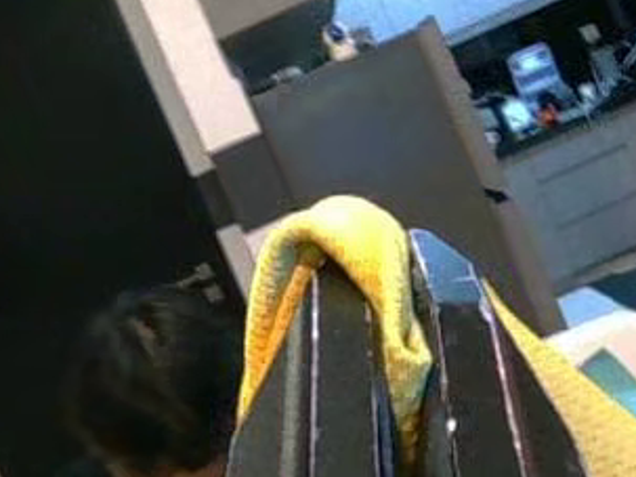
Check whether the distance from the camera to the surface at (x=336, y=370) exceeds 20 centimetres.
Nope.
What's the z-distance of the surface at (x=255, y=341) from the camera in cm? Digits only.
11.7
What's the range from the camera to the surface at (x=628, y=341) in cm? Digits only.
125.2
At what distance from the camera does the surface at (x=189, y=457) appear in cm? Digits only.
85.0
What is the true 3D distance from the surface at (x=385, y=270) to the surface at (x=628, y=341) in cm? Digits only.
124.9
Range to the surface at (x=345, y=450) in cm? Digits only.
7.5
